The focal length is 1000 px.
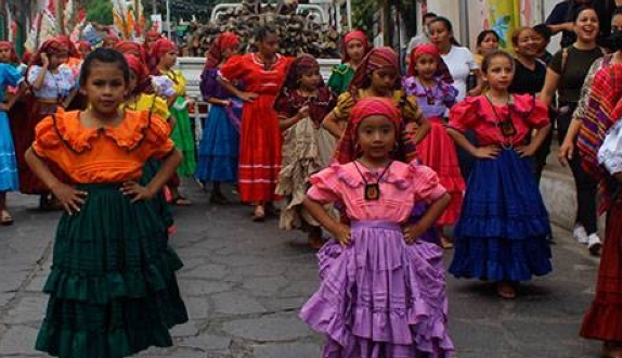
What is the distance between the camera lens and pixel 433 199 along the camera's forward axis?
4.55 m

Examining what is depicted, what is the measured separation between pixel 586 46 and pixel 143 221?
4.67 metres

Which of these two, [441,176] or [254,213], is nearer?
[441,176]

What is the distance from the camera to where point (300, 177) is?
29.4 feet

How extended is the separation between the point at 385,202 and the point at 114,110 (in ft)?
4.31

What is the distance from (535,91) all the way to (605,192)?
10.5 ft

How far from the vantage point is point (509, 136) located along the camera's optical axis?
6.92 m

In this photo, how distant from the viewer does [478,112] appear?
22.6ft

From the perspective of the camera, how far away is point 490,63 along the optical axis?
6.75 m

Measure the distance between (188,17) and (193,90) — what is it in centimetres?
5223

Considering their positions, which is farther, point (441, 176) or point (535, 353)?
point (441, 176)

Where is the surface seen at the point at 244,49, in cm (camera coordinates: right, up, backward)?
(-111, 216, -1658)

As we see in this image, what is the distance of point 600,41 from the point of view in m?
6.49

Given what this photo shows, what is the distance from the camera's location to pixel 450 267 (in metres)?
6.98

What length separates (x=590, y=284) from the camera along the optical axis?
285 inches

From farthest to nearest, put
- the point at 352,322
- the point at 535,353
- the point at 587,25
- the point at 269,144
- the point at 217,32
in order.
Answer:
the point at 217,32 → the point at 269,144 → the point at 587,25 → the point at 535,353 → the point at 352,322

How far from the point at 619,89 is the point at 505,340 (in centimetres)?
156

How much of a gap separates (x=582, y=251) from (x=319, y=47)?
9696mm

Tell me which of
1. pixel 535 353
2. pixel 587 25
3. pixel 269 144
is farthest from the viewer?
pixel 269 144

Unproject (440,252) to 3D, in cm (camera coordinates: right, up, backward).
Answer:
(59, -33, -459)

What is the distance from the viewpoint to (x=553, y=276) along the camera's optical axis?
7534 millimetres

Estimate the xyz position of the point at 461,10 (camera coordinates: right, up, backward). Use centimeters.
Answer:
(220, 248, -1480)

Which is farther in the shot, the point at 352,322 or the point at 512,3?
the point at 512,3
